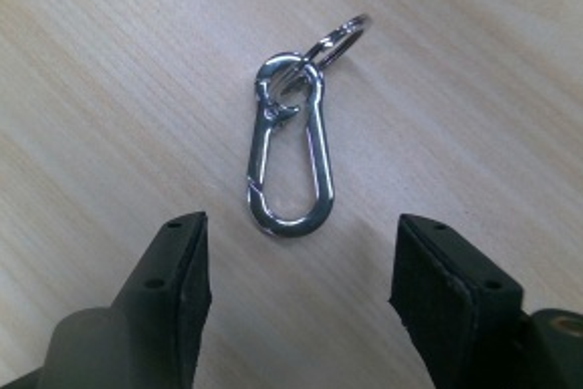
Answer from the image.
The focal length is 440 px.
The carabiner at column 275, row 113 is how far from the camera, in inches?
Approximately 4.7 in.
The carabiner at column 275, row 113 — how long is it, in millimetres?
About 51 mm, I think.
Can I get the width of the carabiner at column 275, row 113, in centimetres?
I'd put it at 2.0 cm.
